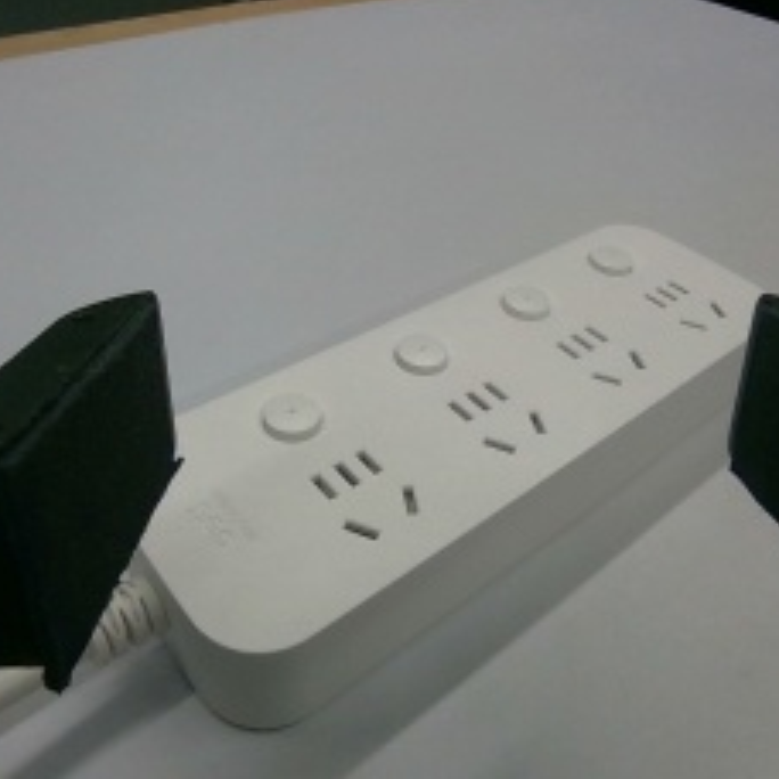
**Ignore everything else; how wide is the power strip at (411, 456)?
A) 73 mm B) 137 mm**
A)

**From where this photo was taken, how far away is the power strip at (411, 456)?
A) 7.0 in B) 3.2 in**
A)

